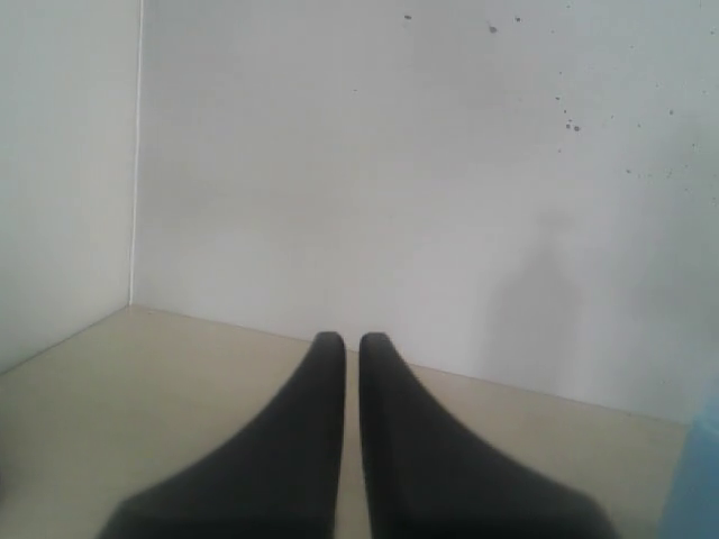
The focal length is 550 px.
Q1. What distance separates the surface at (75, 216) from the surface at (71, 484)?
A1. roughly 316 millimeters

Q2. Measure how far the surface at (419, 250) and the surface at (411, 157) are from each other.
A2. They're about 115 millimeters apart.

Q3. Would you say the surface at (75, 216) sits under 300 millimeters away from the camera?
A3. No

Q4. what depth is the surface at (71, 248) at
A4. It's roughly 640 millimeters from the lens.

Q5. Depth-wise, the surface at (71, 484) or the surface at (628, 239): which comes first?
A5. The surface at (71, 484) is closer.

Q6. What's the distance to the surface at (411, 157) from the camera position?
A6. 666 millimeters.

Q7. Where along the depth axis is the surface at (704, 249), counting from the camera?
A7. Around 623 millimeters.

